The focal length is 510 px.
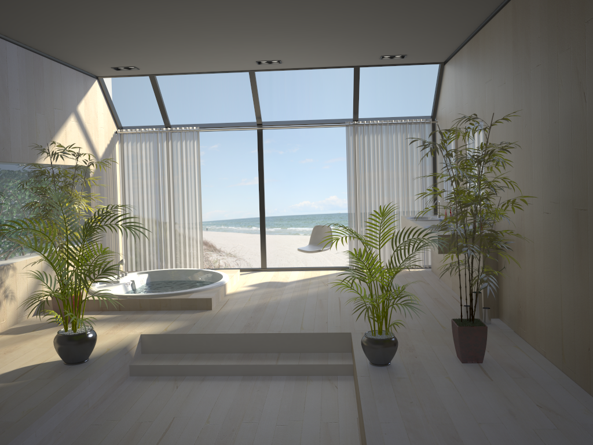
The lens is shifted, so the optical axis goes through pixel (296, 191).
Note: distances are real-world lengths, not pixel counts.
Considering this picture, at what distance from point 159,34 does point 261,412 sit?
3.54 metres

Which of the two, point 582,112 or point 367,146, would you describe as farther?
point 367,146

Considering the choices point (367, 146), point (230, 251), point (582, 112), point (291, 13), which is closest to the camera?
point (582, 112)

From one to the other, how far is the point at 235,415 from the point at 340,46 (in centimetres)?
386

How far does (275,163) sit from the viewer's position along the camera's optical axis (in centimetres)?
1762

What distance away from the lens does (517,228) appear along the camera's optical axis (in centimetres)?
414

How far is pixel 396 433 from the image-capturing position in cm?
263

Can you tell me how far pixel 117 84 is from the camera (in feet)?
52.0

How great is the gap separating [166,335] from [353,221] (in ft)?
11.4

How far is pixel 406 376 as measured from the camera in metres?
3.38

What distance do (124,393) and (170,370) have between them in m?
0.42

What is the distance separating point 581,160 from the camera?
306 centimetres

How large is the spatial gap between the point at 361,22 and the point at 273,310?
9.59 ft

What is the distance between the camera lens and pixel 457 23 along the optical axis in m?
4.87

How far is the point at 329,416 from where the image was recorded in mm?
3413

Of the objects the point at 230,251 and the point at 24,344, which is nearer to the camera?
the point at 24,344

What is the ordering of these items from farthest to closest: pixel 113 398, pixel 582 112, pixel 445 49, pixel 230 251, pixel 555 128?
pixel 230 251
pixel 445 49
pixel 113 398
pixel 555 128
pixel 582 112

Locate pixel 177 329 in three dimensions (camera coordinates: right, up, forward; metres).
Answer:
(-1.07, -1.24, 4.61)

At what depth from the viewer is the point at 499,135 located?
452 cm

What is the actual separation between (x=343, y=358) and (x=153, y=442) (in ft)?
5.49

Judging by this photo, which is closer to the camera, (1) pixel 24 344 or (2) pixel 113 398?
(2) pixel 113 398

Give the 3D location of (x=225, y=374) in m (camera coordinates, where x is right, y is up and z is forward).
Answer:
(-0.58, -1.48, 4.16)

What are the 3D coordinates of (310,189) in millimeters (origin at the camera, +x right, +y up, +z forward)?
(488, 87, 17634)
